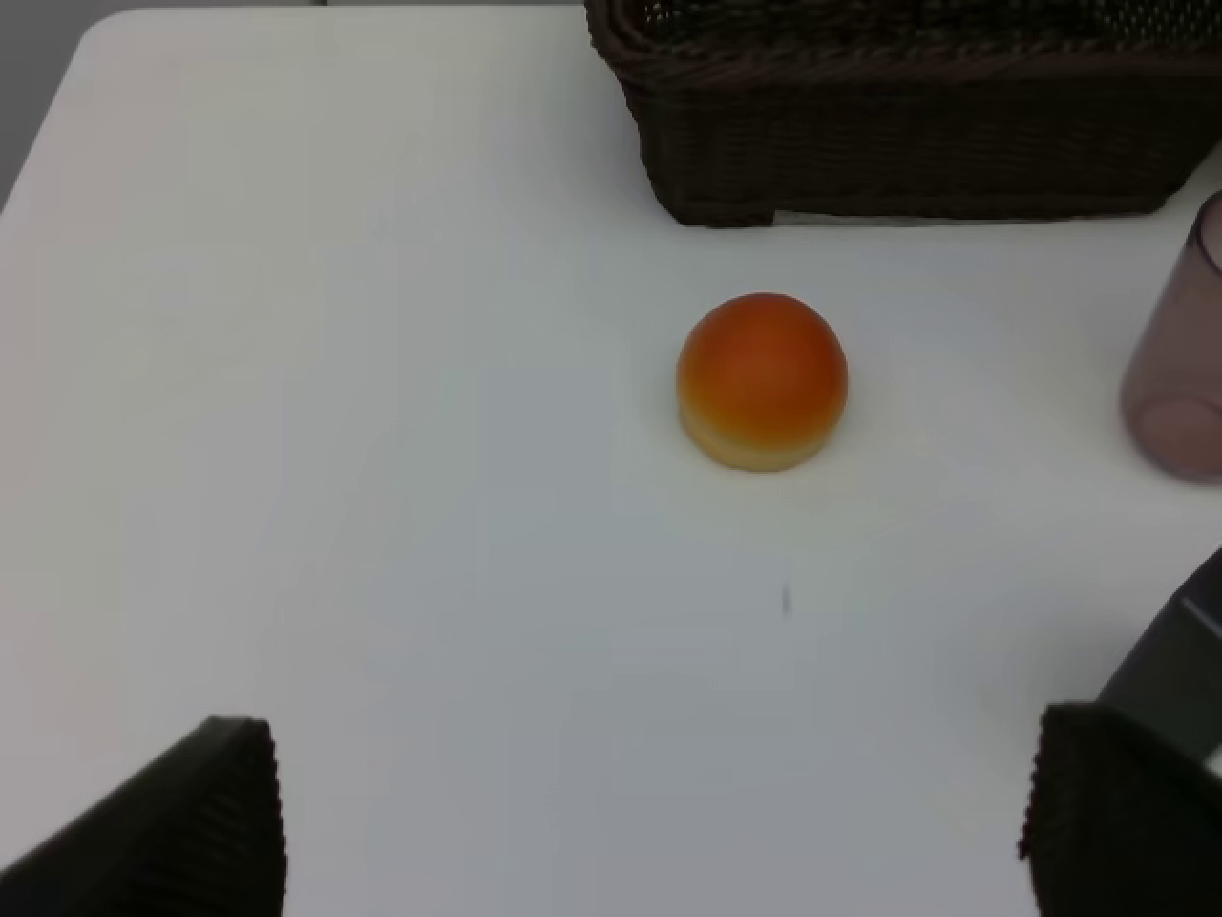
the fruit physical width = 6.4 cm
straight-line distance the cup near (1175, 365) to the fruit near (762, 379) = 14.4 cm
depth at the fruit = 42.3 cm
